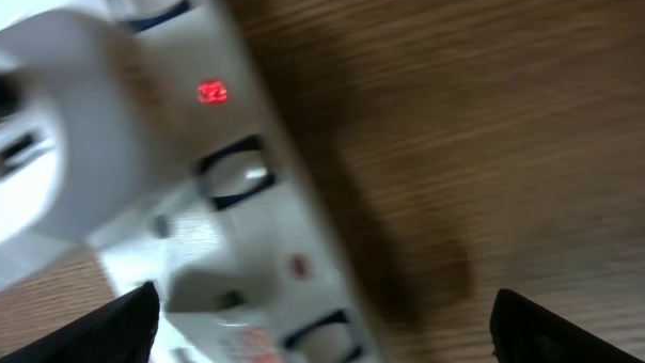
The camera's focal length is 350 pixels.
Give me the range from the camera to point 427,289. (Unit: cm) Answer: approximately 10.9 cm
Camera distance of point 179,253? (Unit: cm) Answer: approximately 9.7 cm
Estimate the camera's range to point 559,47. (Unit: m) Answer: approximately 0.093 m
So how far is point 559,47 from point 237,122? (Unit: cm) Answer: approximately 9.0 cm
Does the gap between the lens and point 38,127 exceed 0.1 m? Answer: no
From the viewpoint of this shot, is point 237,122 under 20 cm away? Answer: yes
